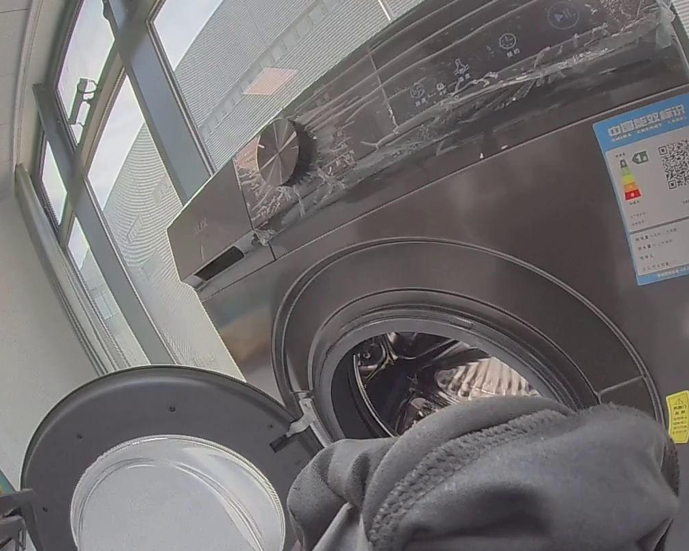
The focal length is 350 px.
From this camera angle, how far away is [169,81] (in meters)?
1.395

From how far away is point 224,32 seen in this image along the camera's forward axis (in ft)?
3.822

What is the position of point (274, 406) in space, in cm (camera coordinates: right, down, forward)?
(-9.8, 17.7, 46.1)

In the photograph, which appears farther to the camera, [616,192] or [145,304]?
[145,304]

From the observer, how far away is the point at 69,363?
2.894 metres

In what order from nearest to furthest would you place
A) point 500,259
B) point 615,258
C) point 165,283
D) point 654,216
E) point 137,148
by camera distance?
point 654,216, point 615,258, point 500,259, point 137,148, point 165,283

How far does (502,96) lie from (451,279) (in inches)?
5.64

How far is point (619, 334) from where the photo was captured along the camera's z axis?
0.210 m

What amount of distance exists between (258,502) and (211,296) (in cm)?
29.3

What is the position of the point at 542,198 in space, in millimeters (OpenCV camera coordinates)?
(130, -54, 213)

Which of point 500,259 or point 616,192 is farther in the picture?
point 500,259

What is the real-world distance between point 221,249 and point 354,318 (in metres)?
0.183

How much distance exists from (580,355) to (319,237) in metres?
0.250

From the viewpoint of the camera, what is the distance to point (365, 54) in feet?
0.824

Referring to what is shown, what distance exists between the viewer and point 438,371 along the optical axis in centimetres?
69.4

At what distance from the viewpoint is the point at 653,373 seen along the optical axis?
19.9cm

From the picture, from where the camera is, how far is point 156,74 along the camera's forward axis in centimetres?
136.5

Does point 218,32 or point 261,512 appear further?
point 218,32

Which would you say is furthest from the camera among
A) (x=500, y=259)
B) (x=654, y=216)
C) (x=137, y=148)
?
(x=137, y=148)

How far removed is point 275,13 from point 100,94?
1437 mm

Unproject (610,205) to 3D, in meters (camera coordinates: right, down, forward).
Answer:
(0.167, -0.049, 0.188)

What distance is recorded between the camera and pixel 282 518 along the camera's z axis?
1.417 feet

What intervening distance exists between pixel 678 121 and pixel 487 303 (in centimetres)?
18.9
